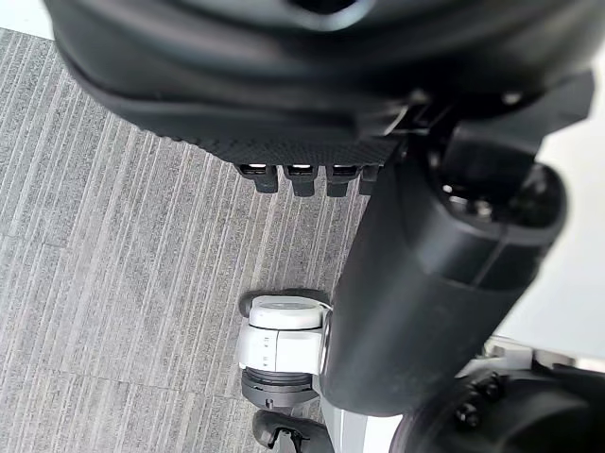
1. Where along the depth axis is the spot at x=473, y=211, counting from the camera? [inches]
2.9 inches
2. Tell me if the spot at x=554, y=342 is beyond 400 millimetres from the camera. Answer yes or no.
no
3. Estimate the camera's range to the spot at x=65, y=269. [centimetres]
55.6 centimetres
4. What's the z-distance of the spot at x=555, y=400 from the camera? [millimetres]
146 millimetres
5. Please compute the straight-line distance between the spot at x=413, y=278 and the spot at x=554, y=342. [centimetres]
24.8 centimetres
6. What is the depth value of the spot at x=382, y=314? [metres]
0.099 metres
